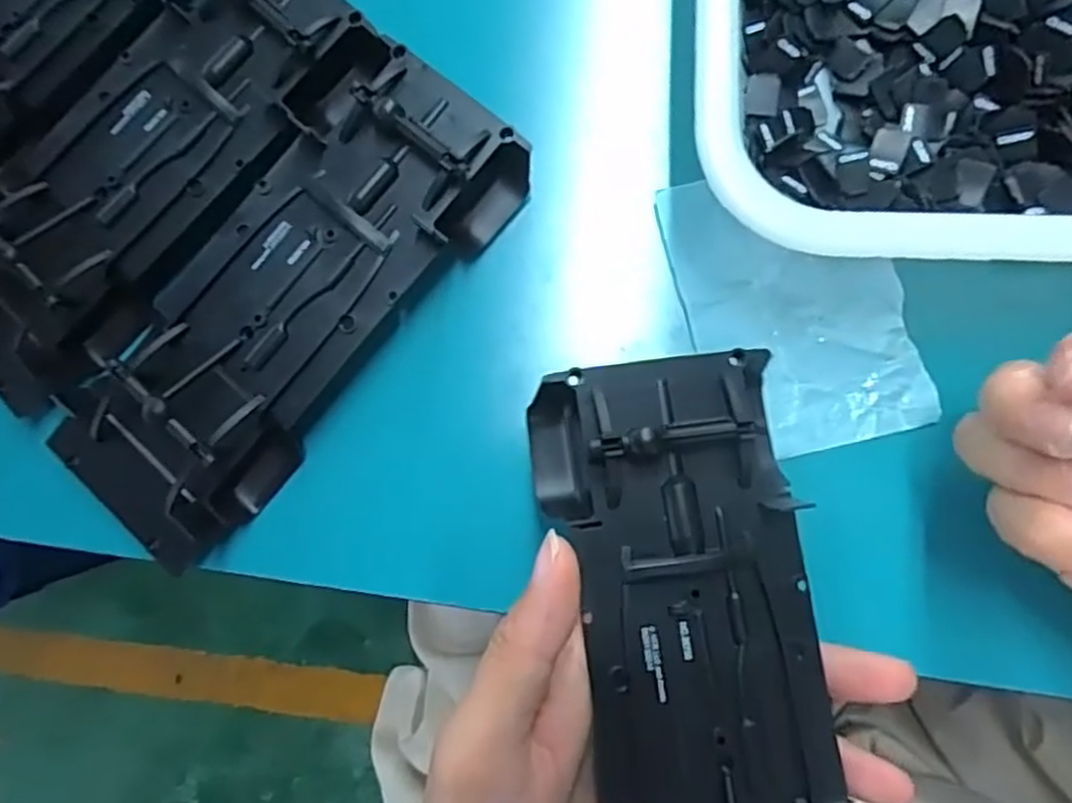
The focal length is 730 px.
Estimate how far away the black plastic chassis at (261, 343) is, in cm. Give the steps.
Edges: (486, 112), (105, 506)
Physical span ~ 19.5 cm
Span in the image = sqrt((486 - 105)**2 + (506 - 112)**2) = 548 px
Distance = focal length * physical span / span in the image = 730 * 19.5 / 548 = 26.0 cm
